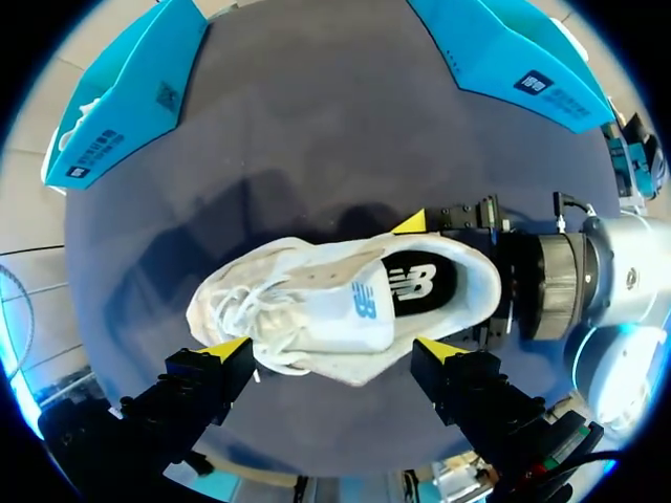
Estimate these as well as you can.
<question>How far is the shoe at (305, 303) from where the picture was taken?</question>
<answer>From the look of it, the shoe at (305, 303) is 15.5 cm from the camera.</answer>
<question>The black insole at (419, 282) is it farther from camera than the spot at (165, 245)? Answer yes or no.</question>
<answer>no</answer>
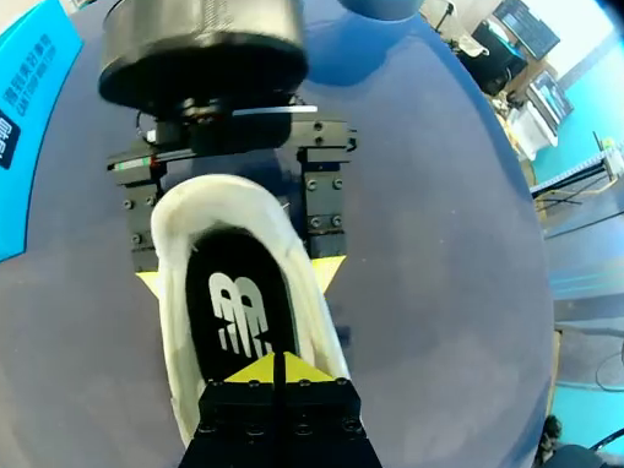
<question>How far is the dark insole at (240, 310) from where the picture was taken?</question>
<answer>From the look of it, the dark insole at (240, 310) is 13.9 cm from the camera.</answer>
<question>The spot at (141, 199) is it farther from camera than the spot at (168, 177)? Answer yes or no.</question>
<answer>no</answer>
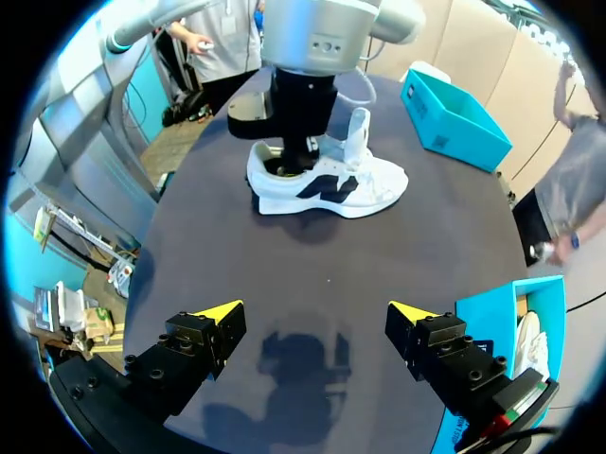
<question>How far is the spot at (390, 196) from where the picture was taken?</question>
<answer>From the look of it, the spot at (390, 196) is 33.4 cm from the camera.</answer>
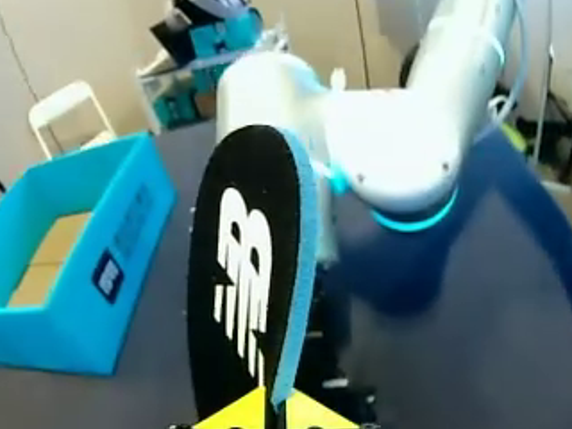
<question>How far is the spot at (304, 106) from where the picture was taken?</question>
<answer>From the look of it, the spot at (304, 106) is 30.3 cm from the camera.</answer>
